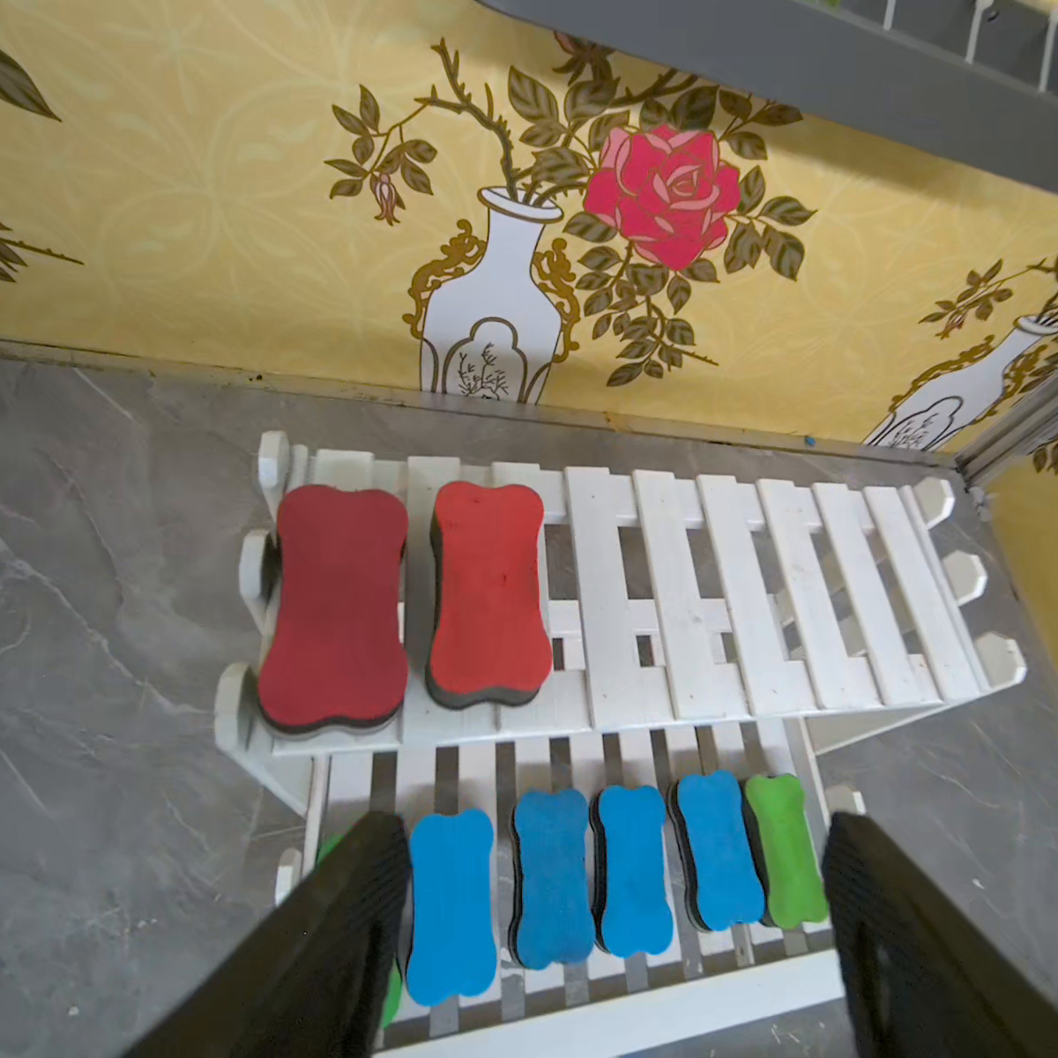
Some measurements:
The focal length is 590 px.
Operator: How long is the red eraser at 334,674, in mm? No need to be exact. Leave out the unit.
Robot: 71
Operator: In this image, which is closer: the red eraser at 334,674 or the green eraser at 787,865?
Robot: red eraser
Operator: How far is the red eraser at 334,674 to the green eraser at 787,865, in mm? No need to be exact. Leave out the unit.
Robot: 272
